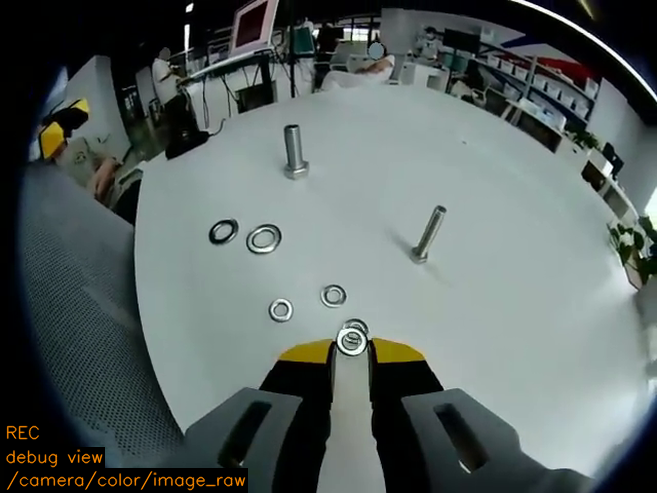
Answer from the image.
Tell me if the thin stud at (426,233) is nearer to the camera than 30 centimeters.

yes

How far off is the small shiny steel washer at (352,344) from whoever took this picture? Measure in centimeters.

approximately 11.8 centimeters

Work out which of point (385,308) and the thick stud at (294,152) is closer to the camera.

point (385,308)

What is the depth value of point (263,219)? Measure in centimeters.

approximately 21.9 centimeters

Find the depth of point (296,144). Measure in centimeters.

approximately 23.3 centimeters

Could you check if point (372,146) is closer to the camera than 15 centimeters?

no

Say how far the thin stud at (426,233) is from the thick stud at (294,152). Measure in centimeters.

approximately 17.7 centimeters

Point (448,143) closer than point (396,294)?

no

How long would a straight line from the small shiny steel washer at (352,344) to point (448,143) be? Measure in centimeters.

approximately 40.3 centimeters

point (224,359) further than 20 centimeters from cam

no

